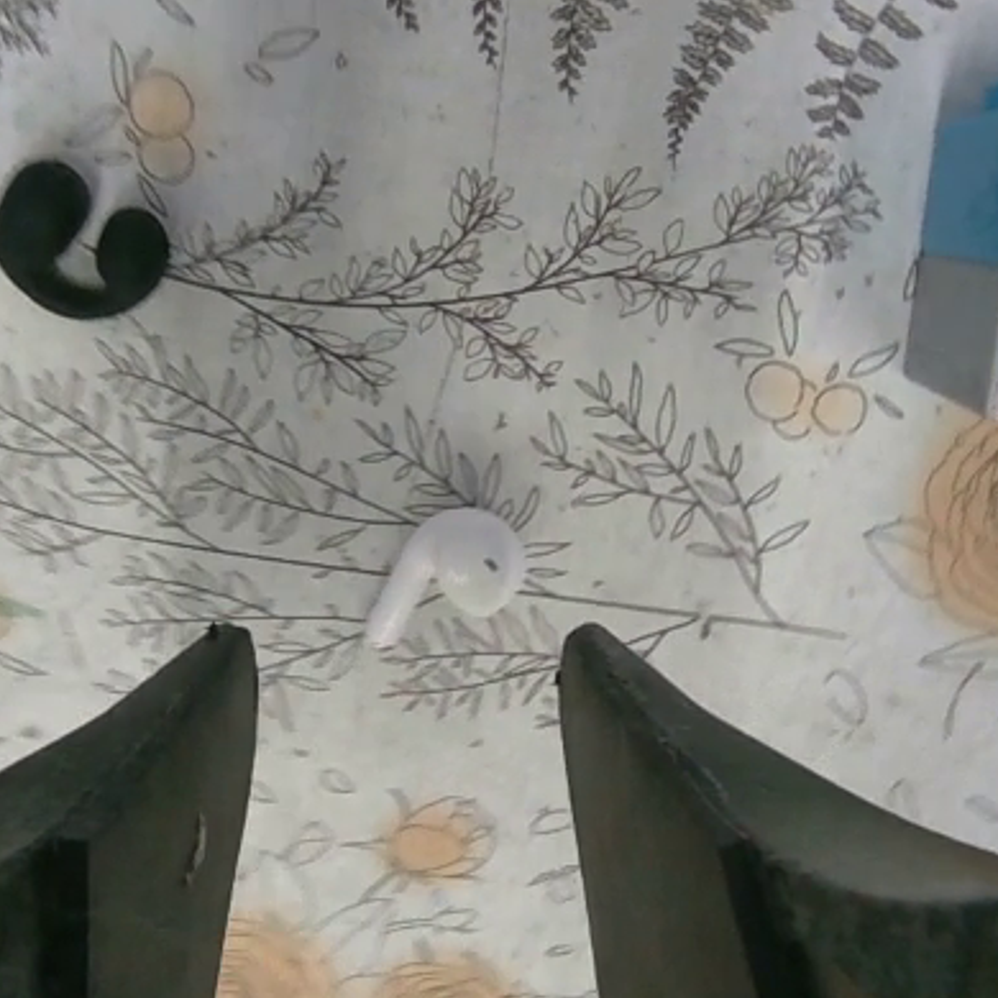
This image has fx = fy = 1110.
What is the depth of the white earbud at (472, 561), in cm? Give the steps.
Real size ≈ 2.5 cm
Edges: (381, 590), (523, 546)
Size in pixels = √((523 - 381)² + (590 - 546)²) = 149 px
Depth = focal length · real size / size in pixels = 1110 · 2.5 / 149 = 18.6 cm
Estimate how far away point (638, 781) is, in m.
0.094
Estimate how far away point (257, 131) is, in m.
0.170
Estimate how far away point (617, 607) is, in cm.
18.6
